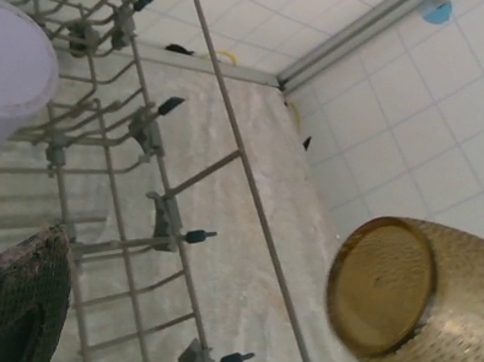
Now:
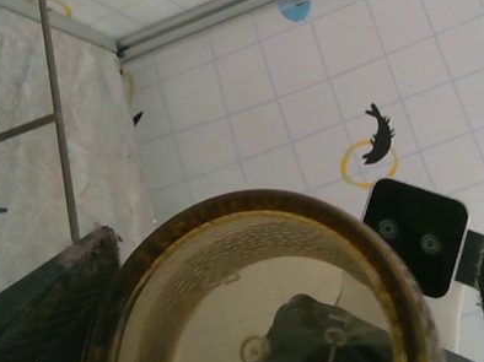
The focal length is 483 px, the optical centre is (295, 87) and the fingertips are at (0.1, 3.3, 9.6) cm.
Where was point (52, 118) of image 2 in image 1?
[237, 154]
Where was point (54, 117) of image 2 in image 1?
[239, 152]
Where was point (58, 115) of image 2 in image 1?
[242, 151]
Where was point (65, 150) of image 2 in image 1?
[253, 180]
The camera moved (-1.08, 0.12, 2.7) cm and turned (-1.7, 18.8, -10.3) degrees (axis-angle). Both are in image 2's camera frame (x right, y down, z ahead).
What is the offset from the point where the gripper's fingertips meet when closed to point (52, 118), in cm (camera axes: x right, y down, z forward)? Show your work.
In image 1: (237, 154)
Lens distortion: small
Without the rotation = (237, 154) rotated by (1.7, -18.8, 10.3) degrees = (53, 118)
Parallax in x = 53 − 52 = 1 px, too small to triangulate
Depth ≈ 28.0 cm
Right of the camera = (x − centre x) × depth / focal length = (52 − 295) × 28.0 / 483 = -14.1 cm
Down from the camera = (y − centre y) × depth / focal length = (118 − 87) × 28.0 / 483 = 1.8 cm
From the fingertips = (right, down, depth) − fingertips = (-14.1, 1.8, 28.0) − (0.1, 3.3, 9.6) = (-14.2, -1.5, 18.4) cm
If I closed now, would that point be between the fingertips? no
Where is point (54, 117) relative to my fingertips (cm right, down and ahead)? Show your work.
In image 1: (239, 152)
Lens distortion: small
Without the rotation = (239, 152) rotated by (1.7, -18.8, 10.3) degrees = (56, 116)
Parallax in x = 56 − 54 = 2 px, too small to triangulate
Depth ≈ 28.0 cm
Right of the camera = (x − centre x) × depth / focal length = (54 − 295) × 28.0 / 483 = -14.0 cm
Down from the camera = (y − centre y) × depth / focal length = (117 − 87) × 28.0 / 483 = 1.7 cm
From the fingertips = (right, down, depth) − fingertips = (-14.0, 1.7, 28.0) − (0.1, 3.3, 9.6) = (-14.1, -1.6, 18.4) cm
If I closed now, would that point be between the fingertips? no
